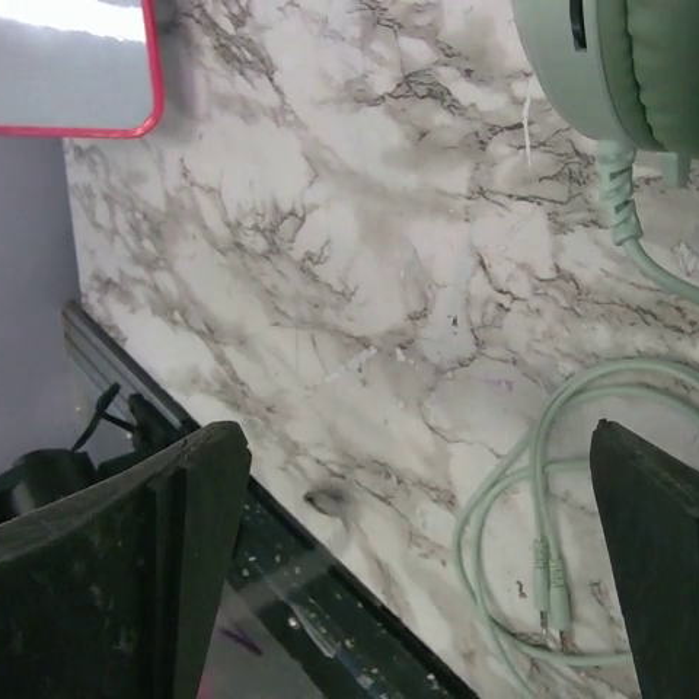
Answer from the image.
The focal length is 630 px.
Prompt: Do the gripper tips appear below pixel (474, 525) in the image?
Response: No.

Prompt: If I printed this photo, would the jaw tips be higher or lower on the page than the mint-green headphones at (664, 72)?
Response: Lower.

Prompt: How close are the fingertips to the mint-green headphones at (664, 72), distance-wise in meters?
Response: 0.092 metres.

